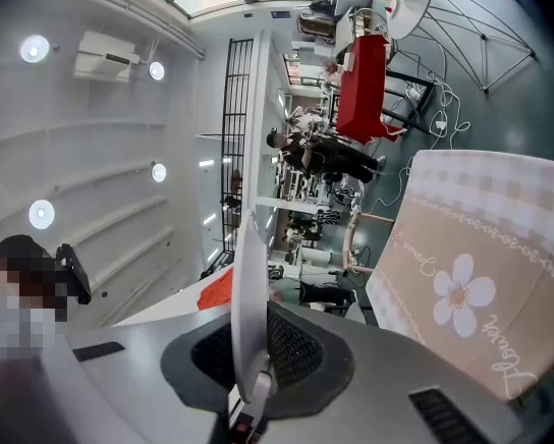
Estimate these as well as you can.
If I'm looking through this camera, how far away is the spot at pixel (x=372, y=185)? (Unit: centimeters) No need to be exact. 208
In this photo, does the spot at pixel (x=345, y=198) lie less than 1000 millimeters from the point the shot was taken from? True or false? False.
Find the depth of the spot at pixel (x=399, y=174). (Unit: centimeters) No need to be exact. 142
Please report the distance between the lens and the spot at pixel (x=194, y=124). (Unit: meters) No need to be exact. 4.65
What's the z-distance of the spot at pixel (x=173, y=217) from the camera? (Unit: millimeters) 6188
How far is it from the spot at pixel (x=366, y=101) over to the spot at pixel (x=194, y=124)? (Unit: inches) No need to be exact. 231
